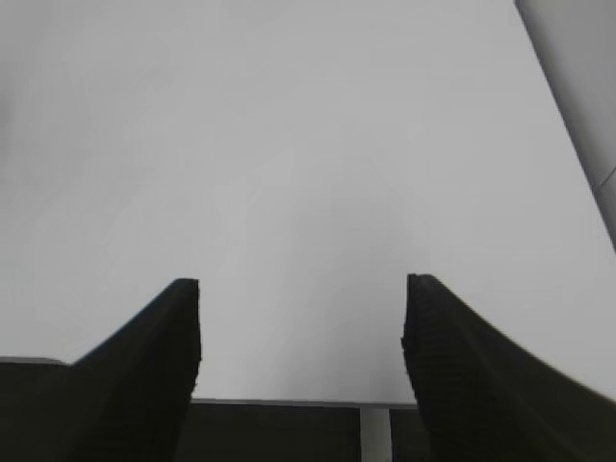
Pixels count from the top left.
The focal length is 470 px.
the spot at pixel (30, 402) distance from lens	7 cm.
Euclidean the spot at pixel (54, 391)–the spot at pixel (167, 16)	55 cm.
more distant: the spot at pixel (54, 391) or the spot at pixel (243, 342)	The spot at pixel (243, 342).
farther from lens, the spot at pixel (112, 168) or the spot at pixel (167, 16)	The spot at pixel (167, 16).
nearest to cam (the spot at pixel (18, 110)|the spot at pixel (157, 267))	The spot at pixel (157, 267).
